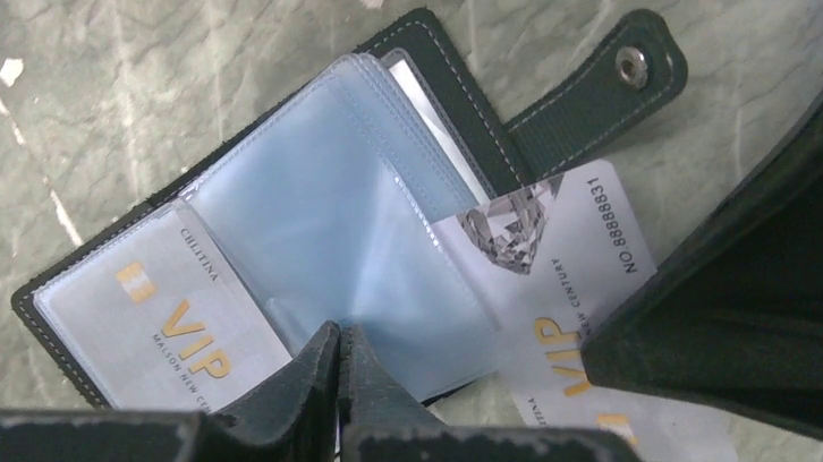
which way to nudge the arm for the black card holder at (501, 152), left or right
right
How much reach is still needed along the approach axis to get level with the black card holder at (501, 152) (cm)? Just the number.
3.8
